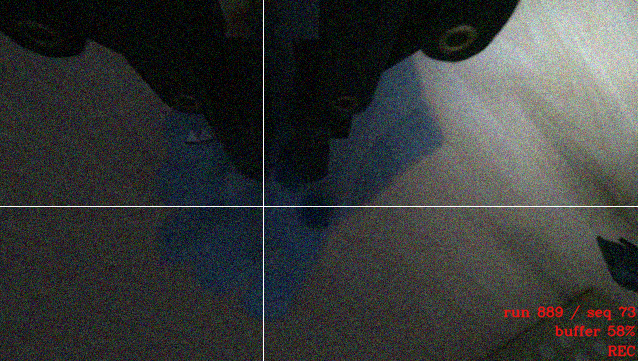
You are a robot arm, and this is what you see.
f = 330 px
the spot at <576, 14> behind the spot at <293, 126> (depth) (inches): 4.0
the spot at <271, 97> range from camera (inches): 3.5
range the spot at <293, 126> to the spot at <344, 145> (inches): 1.0
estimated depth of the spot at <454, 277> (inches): 9.4
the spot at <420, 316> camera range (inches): 9.9
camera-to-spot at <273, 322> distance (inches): 9.7
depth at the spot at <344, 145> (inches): 3.7
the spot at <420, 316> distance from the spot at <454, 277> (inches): 1.7
